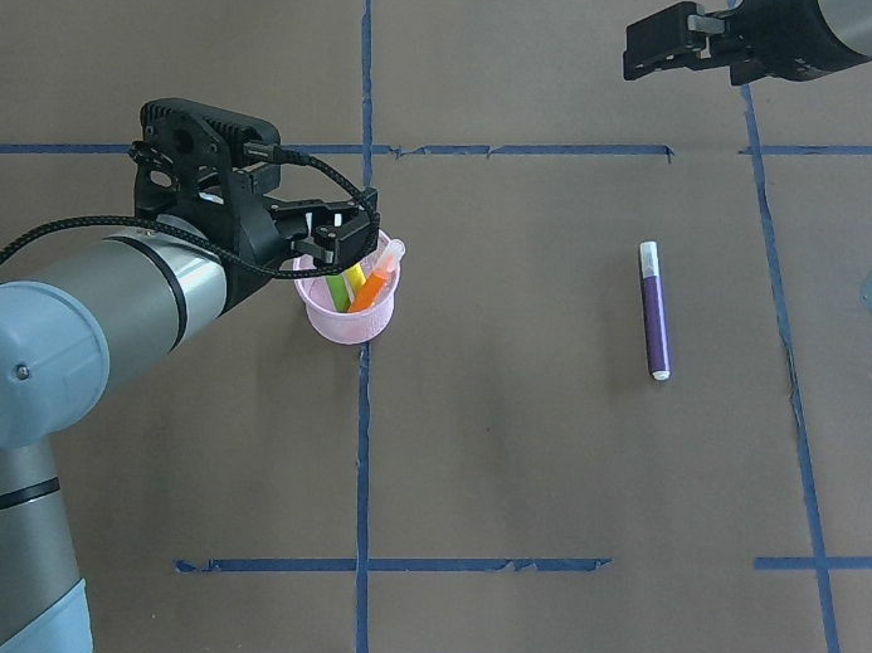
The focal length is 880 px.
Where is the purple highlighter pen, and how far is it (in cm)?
(657, 321), 82.7 cm
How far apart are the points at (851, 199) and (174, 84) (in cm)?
70.3
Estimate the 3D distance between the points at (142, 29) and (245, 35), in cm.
11.0
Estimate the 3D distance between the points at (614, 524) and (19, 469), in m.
0.51
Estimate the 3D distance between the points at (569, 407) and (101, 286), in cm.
48.9
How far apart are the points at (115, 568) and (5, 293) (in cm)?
41.8
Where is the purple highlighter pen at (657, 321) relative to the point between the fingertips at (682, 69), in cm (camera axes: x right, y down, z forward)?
3.2, 20.2, 16.5
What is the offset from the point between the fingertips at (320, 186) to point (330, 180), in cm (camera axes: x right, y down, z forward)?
-0.5, -2.2, 19.9
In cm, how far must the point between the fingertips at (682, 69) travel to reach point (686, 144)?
25.5
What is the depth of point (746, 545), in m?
0.77
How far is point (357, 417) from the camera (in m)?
0.80
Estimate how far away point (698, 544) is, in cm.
76.6
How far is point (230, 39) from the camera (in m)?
0.94
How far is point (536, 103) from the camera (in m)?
0.92
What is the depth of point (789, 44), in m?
0.51
